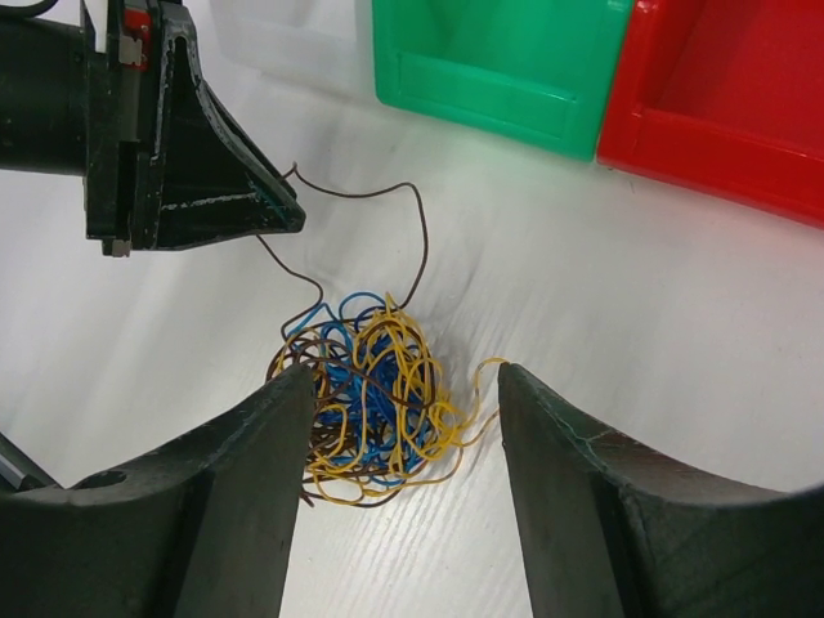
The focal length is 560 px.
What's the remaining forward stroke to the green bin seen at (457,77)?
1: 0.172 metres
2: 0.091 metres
1

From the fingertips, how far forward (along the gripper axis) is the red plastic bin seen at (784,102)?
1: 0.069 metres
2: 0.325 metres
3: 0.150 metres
3

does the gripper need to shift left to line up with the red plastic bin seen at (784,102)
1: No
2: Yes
1

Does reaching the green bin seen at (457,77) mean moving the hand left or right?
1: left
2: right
2

